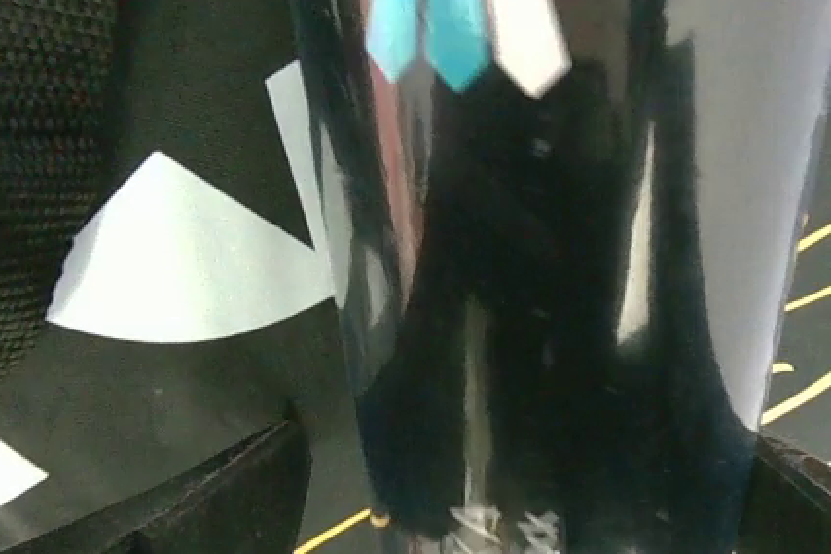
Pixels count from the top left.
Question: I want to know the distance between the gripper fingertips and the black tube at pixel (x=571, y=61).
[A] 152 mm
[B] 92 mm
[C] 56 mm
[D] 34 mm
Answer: [B]

